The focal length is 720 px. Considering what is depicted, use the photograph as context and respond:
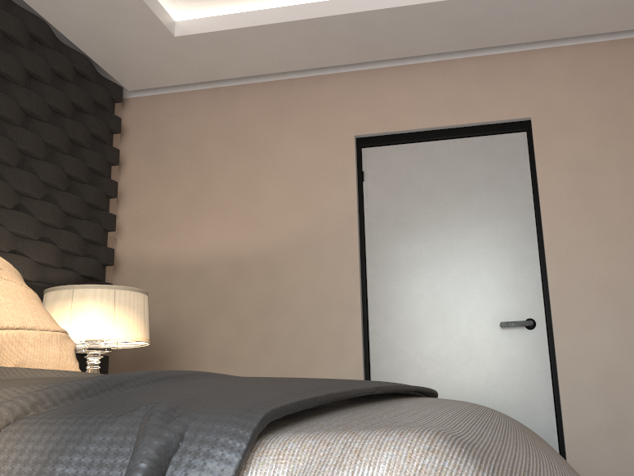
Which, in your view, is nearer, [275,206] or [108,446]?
[108,446]

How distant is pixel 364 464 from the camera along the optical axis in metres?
0.50

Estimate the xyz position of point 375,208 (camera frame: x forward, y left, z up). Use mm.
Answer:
(4065, -333, 165)

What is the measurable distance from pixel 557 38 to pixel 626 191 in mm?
924

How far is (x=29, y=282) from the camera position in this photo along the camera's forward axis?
3.43 metres

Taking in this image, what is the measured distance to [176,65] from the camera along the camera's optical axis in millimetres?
4137

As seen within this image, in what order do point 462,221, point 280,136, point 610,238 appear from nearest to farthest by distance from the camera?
point 610,238, point 462,221, point 280,136

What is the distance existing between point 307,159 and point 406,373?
1338 mm

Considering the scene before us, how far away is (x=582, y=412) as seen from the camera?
3.52 meters

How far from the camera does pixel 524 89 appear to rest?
3939 mm

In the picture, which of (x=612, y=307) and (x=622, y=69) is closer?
(x=612, y=307)

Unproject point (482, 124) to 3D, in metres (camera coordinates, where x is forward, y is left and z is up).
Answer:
(4.00, -0.94, 0.64)

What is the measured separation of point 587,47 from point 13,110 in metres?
2.98

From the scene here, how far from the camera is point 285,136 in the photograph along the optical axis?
13.9ft

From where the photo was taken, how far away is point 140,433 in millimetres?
536

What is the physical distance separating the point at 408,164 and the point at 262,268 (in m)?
1.02

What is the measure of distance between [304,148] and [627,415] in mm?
2238

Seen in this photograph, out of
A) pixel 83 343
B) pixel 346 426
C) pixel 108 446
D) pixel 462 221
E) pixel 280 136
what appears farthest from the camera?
pixel 280 136

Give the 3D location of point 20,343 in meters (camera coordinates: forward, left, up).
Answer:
(1.60, 0.64, -0.23)

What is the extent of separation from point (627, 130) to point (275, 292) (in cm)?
211

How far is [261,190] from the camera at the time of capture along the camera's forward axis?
4.21 metres

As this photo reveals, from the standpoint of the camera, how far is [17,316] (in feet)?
5.33
